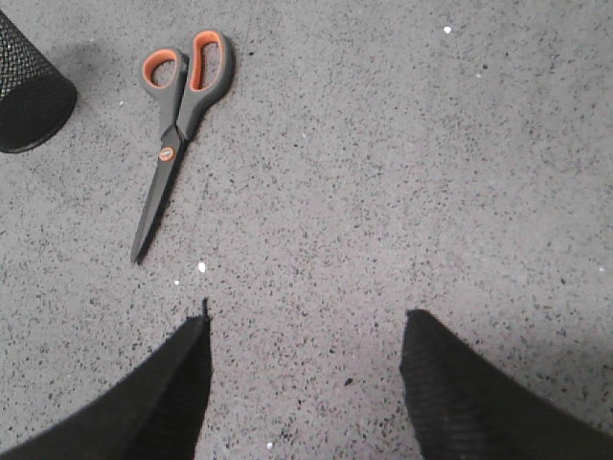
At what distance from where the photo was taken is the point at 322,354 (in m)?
0.250

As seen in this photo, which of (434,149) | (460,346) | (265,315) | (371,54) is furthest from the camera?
(371,54)

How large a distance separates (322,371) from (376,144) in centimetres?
14.6

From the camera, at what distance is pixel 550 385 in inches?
8.61

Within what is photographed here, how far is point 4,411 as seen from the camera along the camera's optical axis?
278mm

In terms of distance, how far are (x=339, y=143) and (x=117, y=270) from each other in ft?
0.550

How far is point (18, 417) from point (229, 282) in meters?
0.143

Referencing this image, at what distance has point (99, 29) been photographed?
44.0cm

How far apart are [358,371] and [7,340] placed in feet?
0.740

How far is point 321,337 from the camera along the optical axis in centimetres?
25.4

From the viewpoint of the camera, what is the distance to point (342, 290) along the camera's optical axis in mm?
263

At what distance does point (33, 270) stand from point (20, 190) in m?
0.077

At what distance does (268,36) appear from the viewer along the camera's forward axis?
380 mm

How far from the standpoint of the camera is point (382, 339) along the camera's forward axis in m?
0.246

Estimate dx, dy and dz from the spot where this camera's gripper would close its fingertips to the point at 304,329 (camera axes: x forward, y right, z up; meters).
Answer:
(0.141, -0.004, -0.028)

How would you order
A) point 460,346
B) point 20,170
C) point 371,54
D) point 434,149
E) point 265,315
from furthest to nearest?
point 20,170, point 371,54, point 434,149, point 265,315, point 460,346

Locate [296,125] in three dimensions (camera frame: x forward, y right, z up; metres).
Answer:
(0.329, -0.010, 0.067)

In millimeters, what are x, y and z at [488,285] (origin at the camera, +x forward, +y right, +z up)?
(246, 93, -34)

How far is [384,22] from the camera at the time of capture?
35.5cm

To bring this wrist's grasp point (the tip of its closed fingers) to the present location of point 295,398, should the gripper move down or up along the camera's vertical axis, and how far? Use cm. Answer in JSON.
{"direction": "down", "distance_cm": 6.0}

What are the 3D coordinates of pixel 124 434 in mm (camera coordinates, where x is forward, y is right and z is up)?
(67, -26, -30)

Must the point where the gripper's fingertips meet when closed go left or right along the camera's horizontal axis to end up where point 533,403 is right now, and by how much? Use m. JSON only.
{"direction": "right", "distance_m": 0.034}

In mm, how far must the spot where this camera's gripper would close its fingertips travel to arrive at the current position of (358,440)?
134

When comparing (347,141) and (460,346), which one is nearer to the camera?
(460,346)

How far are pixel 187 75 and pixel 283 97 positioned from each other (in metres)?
0.085

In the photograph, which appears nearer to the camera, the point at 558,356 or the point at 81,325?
the point at 558,356
